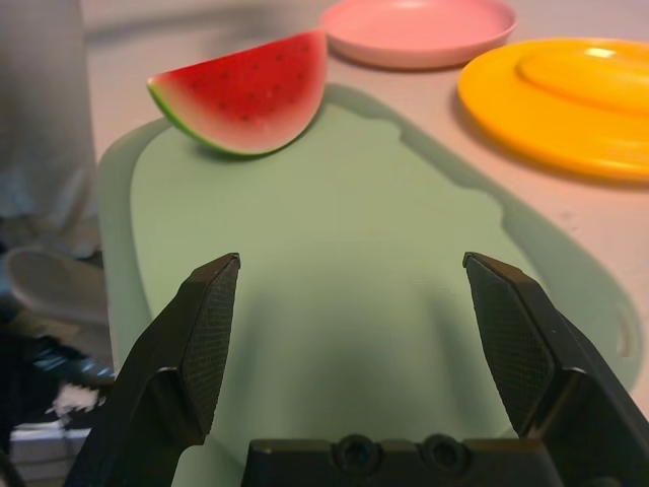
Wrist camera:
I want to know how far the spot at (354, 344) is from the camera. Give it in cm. About 16.4 centimetres.
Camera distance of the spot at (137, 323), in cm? About 17.9 centimetres.
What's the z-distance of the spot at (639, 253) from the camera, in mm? About 185 millimetres.
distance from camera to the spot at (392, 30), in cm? About 39.9 centimetres.
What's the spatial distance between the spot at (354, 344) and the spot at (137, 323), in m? About 0.098 metres.
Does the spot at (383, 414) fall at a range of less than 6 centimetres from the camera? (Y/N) N.
